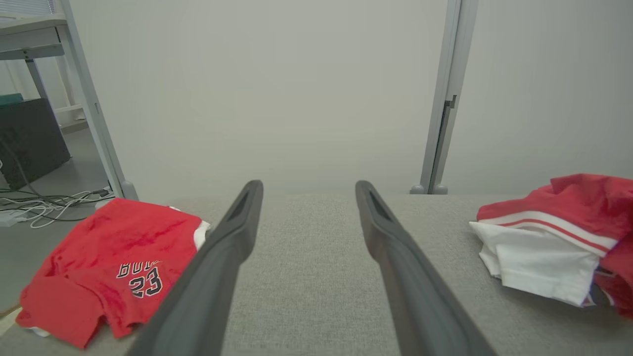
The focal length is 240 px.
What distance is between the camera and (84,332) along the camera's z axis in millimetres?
205

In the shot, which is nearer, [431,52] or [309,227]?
[309,227]

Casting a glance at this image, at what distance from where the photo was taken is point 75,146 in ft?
6.366

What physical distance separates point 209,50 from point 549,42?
85.1 cm

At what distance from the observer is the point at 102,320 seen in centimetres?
21.9

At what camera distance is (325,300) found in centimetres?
24.3

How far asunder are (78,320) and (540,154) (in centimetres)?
99.9

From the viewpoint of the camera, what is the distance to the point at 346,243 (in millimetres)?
319

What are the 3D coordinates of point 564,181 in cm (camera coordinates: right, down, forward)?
(25.5, 0.8, 23.7)

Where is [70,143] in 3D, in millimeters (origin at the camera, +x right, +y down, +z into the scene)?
(-2152, -260, 2019)

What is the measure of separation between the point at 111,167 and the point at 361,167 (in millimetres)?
872

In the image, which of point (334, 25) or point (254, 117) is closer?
point (334, 25)

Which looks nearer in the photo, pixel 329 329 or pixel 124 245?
pixel 329 329

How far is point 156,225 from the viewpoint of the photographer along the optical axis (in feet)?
1.124

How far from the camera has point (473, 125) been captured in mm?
655

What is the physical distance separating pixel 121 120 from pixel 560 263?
3.272ft

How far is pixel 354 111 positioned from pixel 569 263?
0.539m

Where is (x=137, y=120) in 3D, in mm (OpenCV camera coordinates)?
(-546, -160, 722)

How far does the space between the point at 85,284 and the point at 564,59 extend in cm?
100.0

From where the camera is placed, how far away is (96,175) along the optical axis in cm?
140.7

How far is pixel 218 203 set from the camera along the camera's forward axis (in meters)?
0.451

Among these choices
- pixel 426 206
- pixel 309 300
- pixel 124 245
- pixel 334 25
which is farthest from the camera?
pixel 334 25

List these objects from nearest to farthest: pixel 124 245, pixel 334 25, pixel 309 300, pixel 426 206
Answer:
pixel 309 300 < pixel 124 245 < pixel 426 206 < pixel 334 25
